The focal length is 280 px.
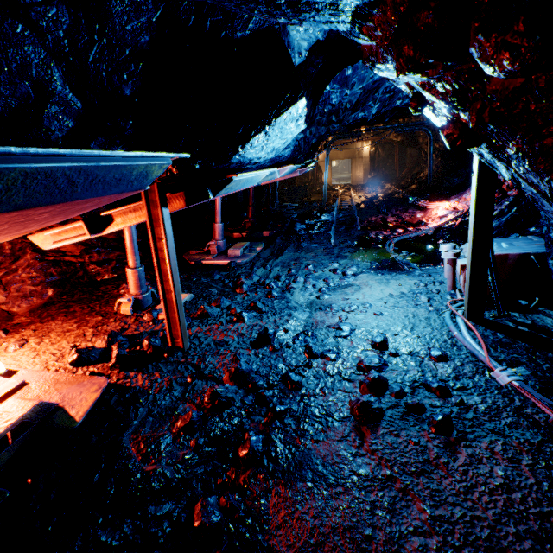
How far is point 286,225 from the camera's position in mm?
11523

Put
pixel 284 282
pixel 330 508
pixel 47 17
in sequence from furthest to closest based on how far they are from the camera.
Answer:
pixel 284 282, pixel 330 508, pixel 47 17

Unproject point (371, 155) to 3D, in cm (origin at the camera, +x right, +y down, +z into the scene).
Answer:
(842, -1072, 2459)

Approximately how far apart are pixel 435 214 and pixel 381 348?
289 inches

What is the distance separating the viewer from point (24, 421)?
8.02ft

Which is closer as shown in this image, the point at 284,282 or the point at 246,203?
the point at 284,282

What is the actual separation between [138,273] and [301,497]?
3.82 meters

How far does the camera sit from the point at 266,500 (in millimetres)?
1997

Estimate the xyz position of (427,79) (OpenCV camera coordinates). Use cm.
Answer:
(71, -93, 131)

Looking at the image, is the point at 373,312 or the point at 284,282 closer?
the point at 373,312

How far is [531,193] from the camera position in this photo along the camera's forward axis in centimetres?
171

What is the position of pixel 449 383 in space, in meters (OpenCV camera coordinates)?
(1.77, 1.09, 2.83)

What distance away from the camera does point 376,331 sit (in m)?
3.78

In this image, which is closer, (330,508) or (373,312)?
(330,508)

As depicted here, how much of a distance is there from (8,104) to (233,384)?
2778mm

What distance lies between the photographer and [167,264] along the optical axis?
3.08 m

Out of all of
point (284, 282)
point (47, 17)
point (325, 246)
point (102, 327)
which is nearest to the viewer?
point (47, 17)

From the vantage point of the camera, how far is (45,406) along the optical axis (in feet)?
8.38

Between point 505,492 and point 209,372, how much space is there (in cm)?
272

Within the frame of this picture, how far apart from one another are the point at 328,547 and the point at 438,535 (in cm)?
69

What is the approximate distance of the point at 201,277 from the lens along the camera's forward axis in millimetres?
5875

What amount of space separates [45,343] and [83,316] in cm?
71

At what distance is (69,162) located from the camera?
118 cm
